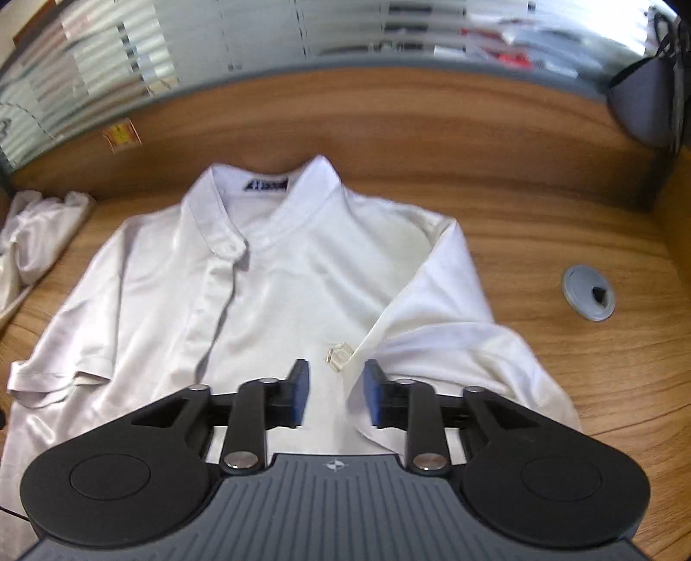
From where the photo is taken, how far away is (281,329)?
269 millimetres

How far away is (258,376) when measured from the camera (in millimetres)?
246

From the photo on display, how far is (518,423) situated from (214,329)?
0.849ft

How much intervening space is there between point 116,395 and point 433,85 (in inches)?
16.53

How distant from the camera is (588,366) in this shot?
20.6 cm

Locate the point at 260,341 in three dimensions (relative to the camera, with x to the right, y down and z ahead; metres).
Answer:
(-0.061, 0.045, 0.265)

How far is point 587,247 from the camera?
0.902ft

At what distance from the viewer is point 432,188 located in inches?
13.15

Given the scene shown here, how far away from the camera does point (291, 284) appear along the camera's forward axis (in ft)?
0.97

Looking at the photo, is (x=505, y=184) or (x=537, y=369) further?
(x=505, y=184)

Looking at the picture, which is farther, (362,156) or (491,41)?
(362,156)

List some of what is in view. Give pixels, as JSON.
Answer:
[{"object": "small chest emblem", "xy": [339, 356]}]

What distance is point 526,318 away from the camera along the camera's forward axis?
245 millimetres

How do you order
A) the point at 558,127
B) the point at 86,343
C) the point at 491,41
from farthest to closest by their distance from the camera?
1. the point at 86,343
2. the point at 558,127
3. the point at 491,41

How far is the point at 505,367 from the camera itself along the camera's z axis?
0.21m

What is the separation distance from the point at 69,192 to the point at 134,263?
0.29 metres

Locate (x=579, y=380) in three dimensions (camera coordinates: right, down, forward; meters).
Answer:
(0.205, 0.077, 0.203)

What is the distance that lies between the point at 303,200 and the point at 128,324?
23.1 cm
